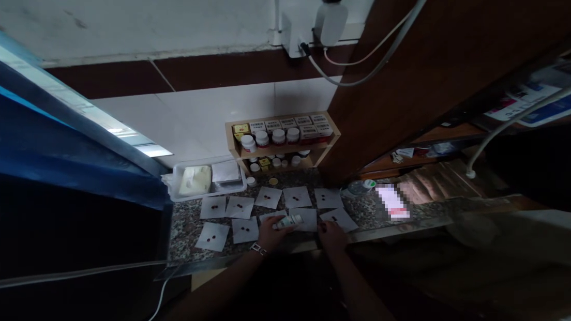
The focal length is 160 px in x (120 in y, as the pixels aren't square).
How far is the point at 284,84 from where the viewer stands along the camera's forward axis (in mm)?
367

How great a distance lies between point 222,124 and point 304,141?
24.3 cm

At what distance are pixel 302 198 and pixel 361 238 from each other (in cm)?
26.7

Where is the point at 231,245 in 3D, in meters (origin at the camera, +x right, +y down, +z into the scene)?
(-0.181, 0.380, 0.546)

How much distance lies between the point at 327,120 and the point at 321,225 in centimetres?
46.5

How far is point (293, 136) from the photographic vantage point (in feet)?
1.474

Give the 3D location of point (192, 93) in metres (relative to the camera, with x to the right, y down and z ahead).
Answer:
(-0.196, -0.189, 0.329)

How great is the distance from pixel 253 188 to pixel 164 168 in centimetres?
37.9

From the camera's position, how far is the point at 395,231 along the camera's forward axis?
2.058 ft

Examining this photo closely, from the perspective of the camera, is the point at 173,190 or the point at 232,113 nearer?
the point at 232,113

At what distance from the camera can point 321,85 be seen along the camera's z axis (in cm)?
39.2

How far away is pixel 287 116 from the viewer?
46.2 cm

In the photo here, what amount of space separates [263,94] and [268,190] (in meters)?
0.450

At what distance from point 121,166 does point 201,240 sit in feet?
1.309

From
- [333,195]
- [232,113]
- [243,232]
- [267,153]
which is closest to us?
[232,113]

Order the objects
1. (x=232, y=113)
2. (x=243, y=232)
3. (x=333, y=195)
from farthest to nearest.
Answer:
(x=333, y=195)
(x=243, y=232)
(x=232, y=113)

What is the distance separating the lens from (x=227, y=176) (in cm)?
62.7

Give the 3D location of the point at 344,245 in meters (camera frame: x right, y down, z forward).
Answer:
(0.174, 0.338, 0.507)

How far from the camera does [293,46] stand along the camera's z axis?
232 millimetres

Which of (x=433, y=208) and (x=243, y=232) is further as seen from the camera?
(x=433, y=208)

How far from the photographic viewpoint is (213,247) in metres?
0.541

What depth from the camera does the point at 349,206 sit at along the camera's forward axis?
0.632 metres
